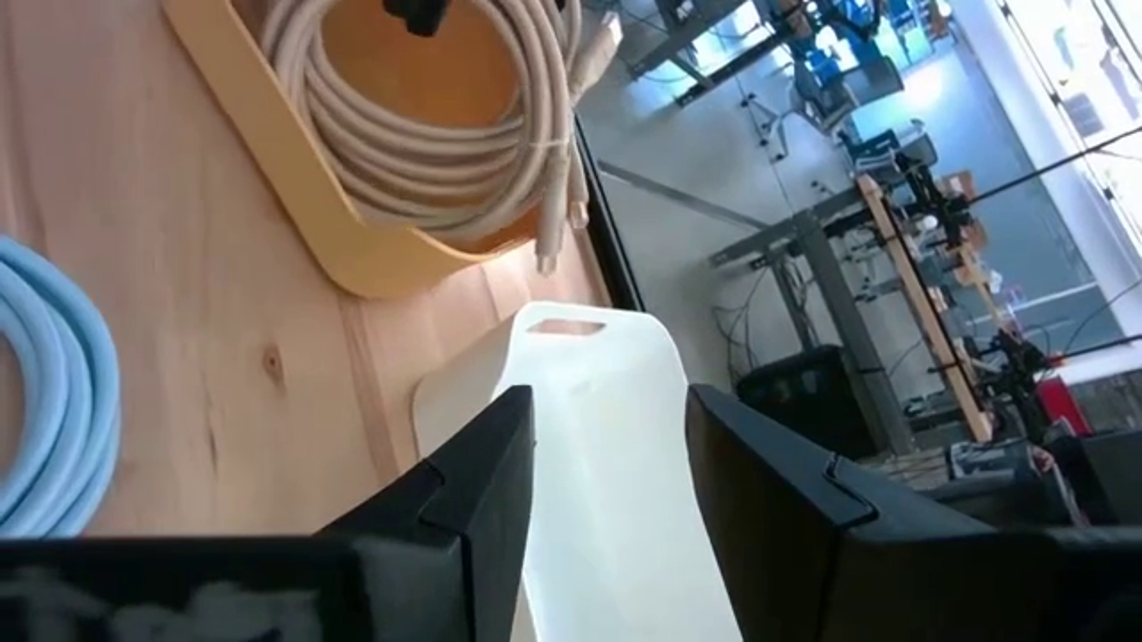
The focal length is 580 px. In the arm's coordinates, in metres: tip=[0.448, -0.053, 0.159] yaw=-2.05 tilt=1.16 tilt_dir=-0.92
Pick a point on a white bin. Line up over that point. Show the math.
White bin: pixel (620, 567)
Where the gripper would land: (265, 561)
Offset right in the image ~ 0.200 m
Offset up in the image ~ 0.029 m
Image right, in the arm's axes = (cos(yaw), sin(yaw)) = (cos(-2.05), sin(-2.05)) = (-0.461, -0.887)
Image up, in the arm's axes = (-sin(yaw), cos(yaw)) = (0.887, -0.461)
Move = offset right * image right + offset up * image up = 0.200 * (-0.461, -0.887) + 0.029 * (0.887, -0.461) = (-0.066, -0.191) m
New position = tip + move = (0.448, -0.053) + (-0.066, -0.191) = (0.382, -0.244) m
Length of the move = sqrt((-0.066)**2 + (-0.191)**2) = 0.202 m
Lined up to begin with (within 0.02 m)? 0.202 >= 0.02, so no
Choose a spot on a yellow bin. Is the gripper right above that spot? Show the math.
Yellow bin: pixel (441, 77)
Where the gripper would land: (265, 561)
Offset right in the image ~ 0.002 m
Offset up in the image ~ 0.251 m
Image right, in the arm's axes = (cos(yaw), sin(yaw)) = (cos(-2.05), sin(-2.05)) = (-0.461, -0.887)
Image up, in the arm's axes = (-sin(yaw), cos(yaw)) = (0.887, -0.461)
Move = offset right * image right + offset up * image up = 0.002 * (-0.461, -0.887) + 0.251 * (0.887, -0.461) = (0.222, -0.117) m
New position = tip + move = (0.448, -0.053) + (0.222, -0.117) = (0.670, -0.170) m
Length of the move = sqrt(0.222**2 + (-0.117)**2) = 0.251 m
Lined up (within 0.02 m)? 0.251 >= 0.02, so no
